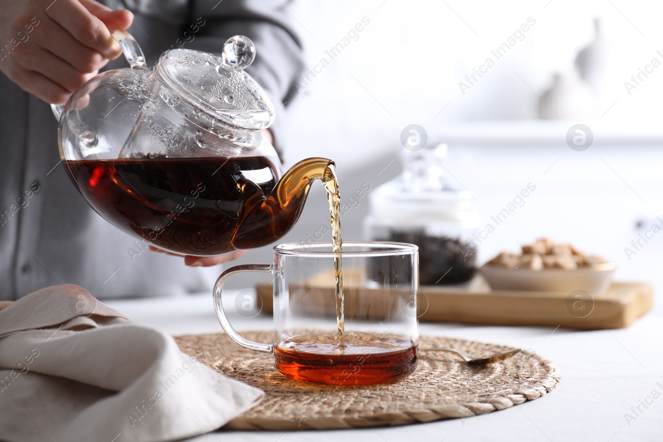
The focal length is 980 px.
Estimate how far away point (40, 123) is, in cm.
108.1
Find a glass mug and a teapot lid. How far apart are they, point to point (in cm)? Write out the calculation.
Glass mug: pixel (318, 319), depth ≈ 65.2 cm
Teapot lid: pixel (219, 83), depth ≈ 65.3 cm
Difference across the image ≈ 17.0 cm
Depth difference = 65.3 - 65.2 = 0.1 cm
Total distance = √(difference across the image² + depth difference²) = √(17.0² + 0.1²) = 17.0 cm
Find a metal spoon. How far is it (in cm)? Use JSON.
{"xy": [477, 359], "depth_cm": 71.3}
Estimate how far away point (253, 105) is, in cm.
65.5
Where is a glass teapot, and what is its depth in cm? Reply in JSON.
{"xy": [183, 152], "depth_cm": 66.3}
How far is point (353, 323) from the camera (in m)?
0.65
